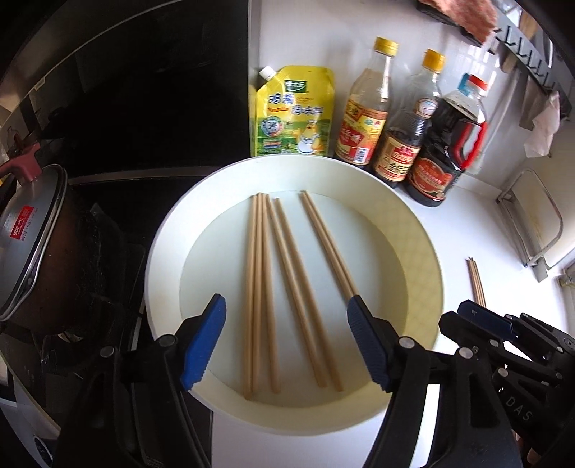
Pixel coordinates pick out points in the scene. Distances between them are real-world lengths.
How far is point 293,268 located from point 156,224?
214 mm

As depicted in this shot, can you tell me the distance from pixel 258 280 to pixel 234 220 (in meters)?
0.088

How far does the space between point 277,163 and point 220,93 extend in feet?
0.422

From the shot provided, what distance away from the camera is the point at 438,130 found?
0.256 meters

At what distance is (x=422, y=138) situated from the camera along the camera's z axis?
28.0 cm

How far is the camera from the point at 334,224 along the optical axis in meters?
0.278

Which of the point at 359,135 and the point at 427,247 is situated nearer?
the point at 427,247

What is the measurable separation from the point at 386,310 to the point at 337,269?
0.075m

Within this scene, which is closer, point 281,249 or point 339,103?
point 281,249

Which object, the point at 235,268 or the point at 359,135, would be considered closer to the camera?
the point at 235,268

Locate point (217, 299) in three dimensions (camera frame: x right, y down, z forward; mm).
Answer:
(-36, 31, 109)

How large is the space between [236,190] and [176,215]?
0.291 feet

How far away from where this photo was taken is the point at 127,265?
0.242m

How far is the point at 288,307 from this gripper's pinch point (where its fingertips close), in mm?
92

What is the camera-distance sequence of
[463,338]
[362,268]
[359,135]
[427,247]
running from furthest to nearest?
1. [359,135]
2. [362,268]
3. [427,247]
4. [463,338]

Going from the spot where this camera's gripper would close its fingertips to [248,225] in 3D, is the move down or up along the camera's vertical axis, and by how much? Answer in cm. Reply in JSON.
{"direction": "up", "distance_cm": 5.3}

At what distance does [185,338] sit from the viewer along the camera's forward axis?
0.253 feet

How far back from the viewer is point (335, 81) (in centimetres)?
28.2

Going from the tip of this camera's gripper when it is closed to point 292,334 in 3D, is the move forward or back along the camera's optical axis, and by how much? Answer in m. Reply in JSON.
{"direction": "forward", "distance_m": 0.072}

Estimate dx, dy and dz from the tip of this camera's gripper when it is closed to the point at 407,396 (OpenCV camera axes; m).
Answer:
(0.036, 0.012, -0.084)

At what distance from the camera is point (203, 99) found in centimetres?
24.3

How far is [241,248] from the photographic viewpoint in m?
0.251

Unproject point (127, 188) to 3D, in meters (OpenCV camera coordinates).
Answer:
(-0.301, -0.099, 0.325)

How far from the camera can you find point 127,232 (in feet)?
0.899

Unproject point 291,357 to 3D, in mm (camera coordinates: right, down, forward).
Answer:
(4, 111, 190)

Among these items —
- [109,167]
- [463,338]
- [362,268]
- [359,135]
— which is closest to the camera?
[463,338]

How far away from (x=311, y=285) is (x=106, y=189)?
431mm
